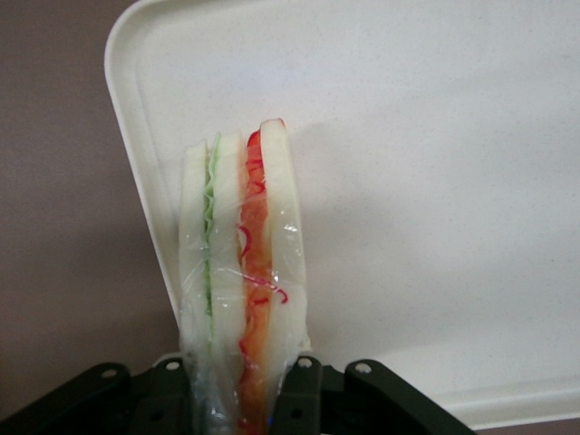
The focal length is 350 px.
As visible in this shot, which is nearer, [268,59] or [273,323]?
[273,323]

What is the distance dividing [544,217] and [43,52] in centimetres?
29.0

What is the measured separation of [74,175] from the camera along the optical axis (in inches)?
8.12

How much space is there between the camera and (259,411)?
10.5cm

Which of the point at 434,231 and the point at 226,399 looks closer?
the point at 226,399

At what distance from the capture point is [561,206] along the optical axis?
0.191 metres

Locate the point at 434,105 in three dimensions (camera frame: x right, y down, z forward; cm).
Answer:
(7.5, -6.1, 18.4)

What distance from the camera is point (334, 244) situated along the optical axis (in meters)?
0.202

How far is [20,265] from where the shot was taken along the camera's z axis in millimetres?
221

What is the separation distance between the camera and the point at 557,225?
0.193 m

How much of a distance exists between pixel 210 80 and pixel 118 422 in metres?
0.162

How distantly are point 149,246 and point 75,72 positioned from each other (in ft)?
0.347

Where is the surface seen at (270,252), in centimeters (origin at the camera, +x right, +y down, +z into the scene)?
(-0.8, 1.0, 12.3)

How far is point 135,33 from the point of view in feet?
0.597

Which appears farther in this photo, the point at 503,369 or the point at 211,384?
the point at 503,369

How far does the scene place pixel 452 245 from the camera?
0.198 meters

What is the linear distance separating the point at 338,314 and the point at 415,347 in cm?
5.2

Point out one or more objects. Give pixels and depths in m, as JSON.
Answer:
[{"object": "cream tray", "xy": [435, 181], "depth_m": 0.192}, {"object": "sandwich", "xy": [240, 273], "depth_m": 0.117}]
